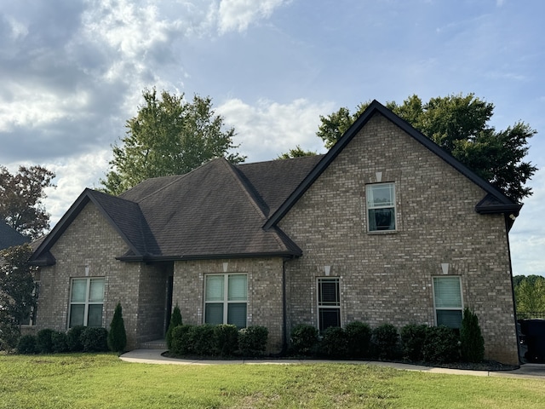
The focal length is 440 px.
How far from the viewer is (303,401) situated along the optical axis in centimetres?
806

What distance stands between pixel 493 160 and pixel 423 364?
18.2 m

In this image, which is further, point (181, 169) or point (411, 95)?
point (181, 169)

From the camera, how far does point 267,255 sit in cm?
1489

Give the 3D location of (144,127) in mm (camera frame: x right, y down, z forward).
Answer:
(-11899, -7155, 41000)

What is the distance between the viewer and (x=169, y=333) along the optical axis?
586 inches

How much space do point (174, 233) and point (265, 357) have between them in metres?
6.45

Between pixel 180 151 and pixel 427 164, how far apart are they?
2941 cm

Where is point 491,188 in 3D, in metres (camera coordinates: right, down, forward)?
(6.70, -0.48, 13.48)

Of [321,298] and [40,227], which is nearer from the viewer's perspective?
[321,298]

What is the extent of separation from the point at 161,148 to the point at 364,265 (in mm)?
29503

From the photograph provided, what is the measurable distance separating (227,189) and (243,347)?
7.66 meters

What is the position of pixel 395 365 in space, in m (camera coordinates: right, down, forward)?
(3.34, 4.36, 12.00)

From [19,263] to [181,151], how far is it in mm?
23825

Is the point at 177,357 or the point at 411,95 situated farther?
the point at 411,95

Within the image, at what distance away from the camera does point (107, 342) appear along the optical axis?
619 inches

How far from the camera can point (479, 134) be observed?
2722 cm

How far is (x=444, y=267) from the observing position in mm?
13664

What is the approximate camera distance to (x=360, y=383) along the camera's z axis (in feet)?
30.0

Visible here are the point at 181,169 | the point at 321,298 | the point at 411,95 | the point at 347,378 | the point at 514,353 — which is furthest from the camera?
the point at 181,169

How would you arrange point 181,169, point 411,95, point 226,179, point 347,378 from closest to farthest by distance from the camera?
1. point 347,378
2. point 226,179
3. point 411,95
4. point 181,169

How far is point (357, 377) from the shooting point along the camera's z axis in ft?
31.5

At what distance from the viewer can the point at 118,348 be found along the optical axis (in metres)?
15.5
